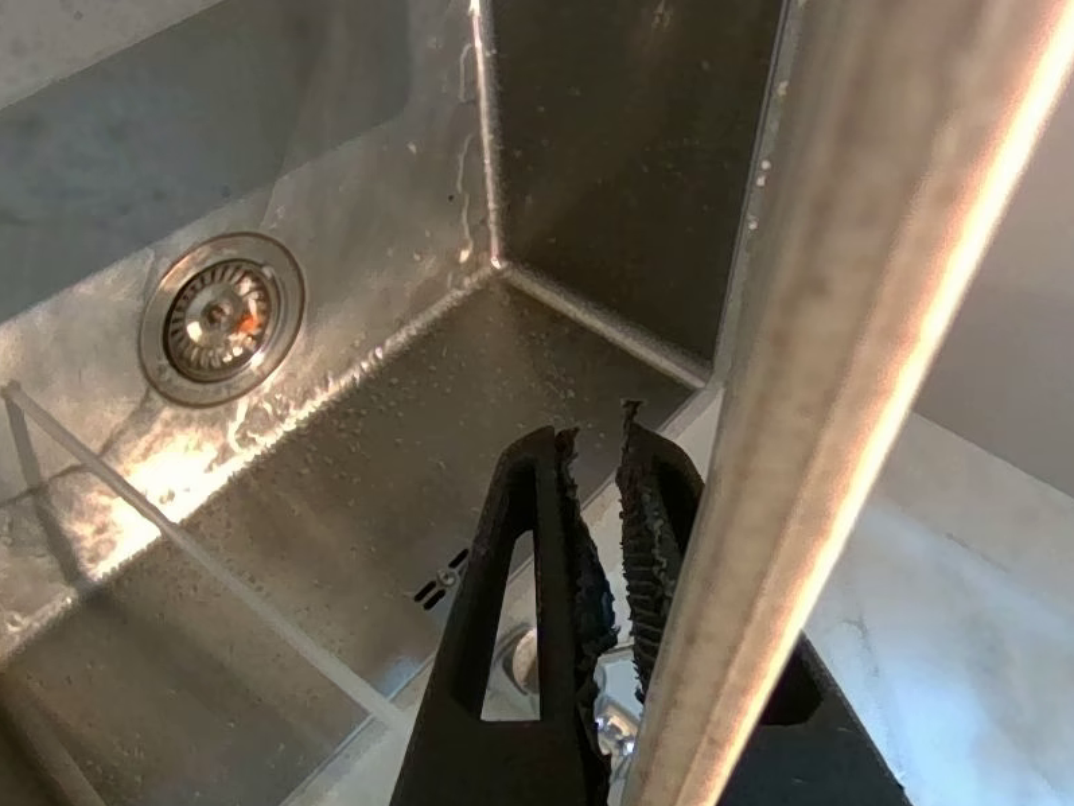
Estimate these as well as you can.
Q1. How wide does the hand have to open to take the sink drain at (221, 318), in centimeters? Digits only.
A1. 11.2

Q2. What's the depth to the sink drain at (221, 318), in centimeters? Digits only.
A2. 53.0

